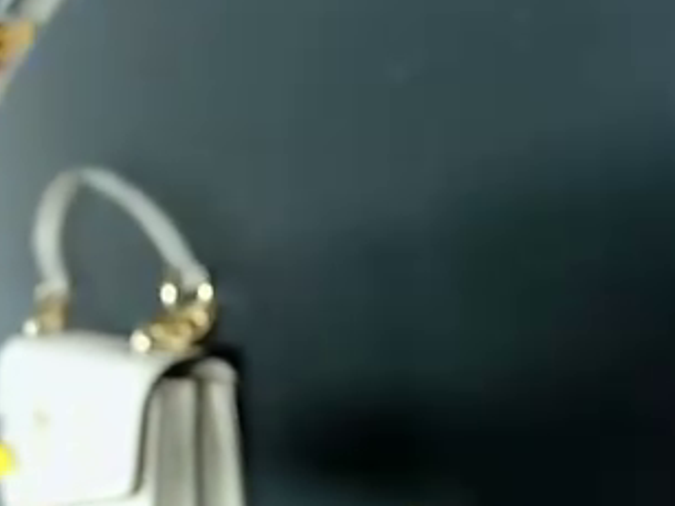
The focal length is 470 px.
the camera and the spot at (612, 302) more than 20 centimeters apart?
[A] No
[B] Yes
A
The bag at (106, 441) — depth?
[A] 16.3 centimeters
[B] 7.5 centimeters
A
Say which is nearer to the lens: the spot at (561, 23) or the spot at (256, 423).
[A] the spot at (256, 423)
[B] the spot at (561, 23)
B
